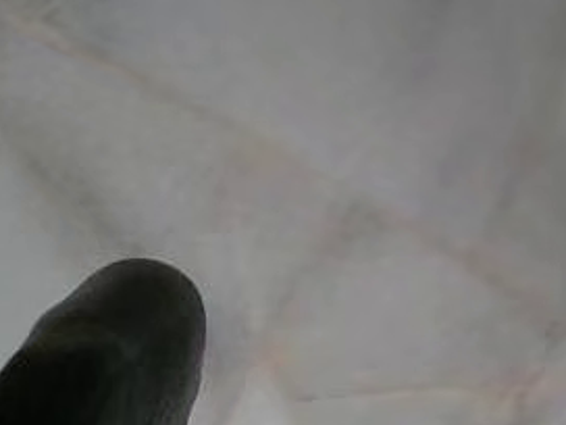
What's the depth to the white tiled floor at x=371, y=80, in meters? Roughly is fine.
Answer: The camera is 0.58 m from the white tiled floor at x=371, y=80.
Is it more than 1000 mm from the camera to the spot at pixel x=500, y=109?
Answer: nope
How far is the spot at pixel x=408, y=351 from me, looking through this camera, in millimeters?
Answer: Roughly 587 mm.
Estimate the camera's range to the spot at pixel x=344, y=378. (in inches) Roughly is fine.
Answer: 24 in, roughly.
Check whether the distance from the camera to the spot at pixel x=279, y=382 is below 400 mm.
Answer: nope
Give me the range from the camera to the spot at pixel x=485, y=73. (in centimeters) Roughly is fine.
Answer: Around 56 cm.
